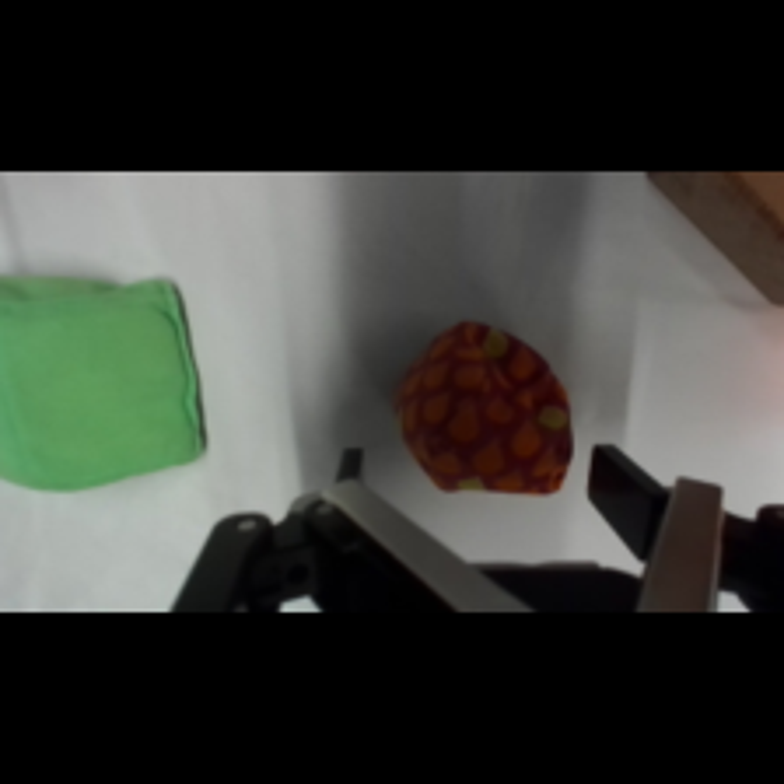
- I need the width of the red ball.
A) 121 millimetres
B) 65 millimetres
C) 226 millimetres
- B)
- How far is it from the red ball seen at (484, 407) over to the green square block seen at (96, 383)?
A) 92 millimetres
B) 152 millimetres
C) 34 millimetres
D) 56 millimetres
- B)
